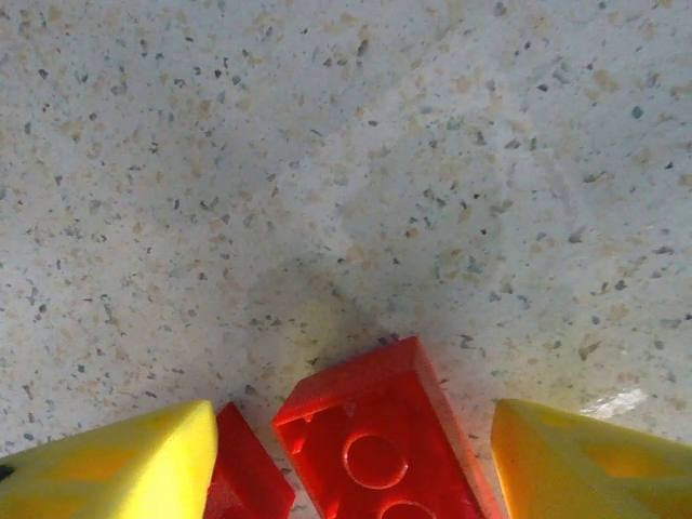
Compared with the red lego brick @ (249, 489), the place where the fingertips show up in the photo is higher.
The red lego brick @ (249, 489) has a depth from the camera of 10 cm.
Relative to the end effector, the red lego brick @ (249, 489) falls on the left.
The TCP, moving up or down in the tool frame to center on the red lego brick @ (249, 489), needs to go 2 cm down.
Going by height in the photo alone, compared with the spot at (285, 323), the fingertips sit lower.
